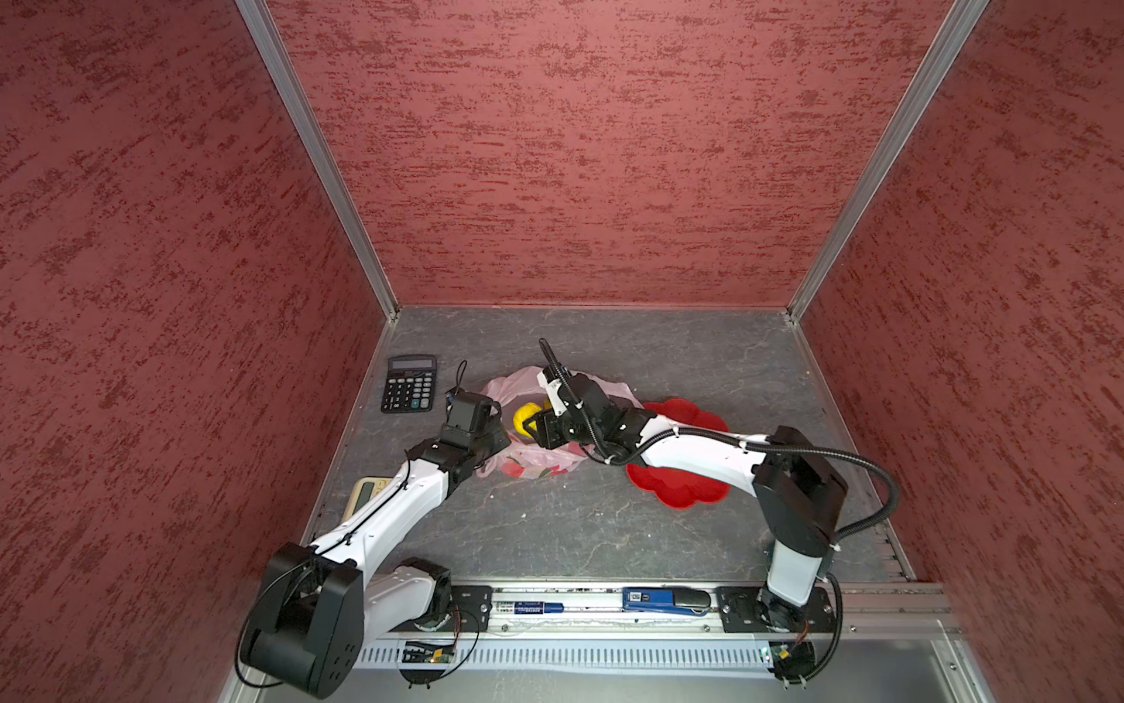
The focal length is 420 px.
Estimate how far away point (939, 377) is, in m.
0.790
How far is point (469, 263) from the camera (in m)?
1.151
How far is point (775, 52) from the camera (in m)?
0.771
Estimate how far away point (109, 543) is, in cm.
51.2
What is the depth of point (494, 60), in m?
0.775
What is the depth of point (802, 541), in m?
0.492
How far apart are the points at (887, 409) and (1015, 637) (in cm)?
41.0
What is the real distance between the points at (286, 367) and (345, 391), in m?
0.225
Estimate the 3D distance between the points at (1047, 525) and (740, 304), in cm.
79.1
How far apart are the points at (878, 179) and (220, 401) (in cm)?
134.7
